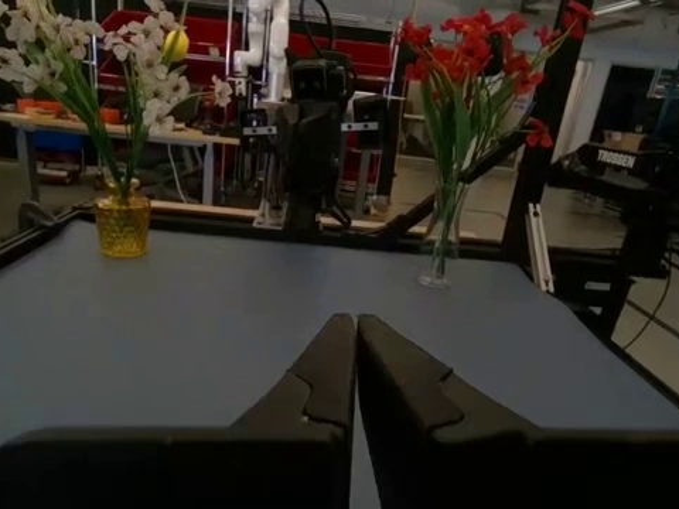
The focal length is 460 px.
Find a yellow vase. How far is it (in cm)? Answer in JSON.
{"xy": [122, 214], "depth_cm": 60.4}
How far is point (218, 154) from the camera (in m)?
3.032
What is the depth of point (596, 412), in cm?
40.2
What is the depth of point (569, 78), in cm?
67.7
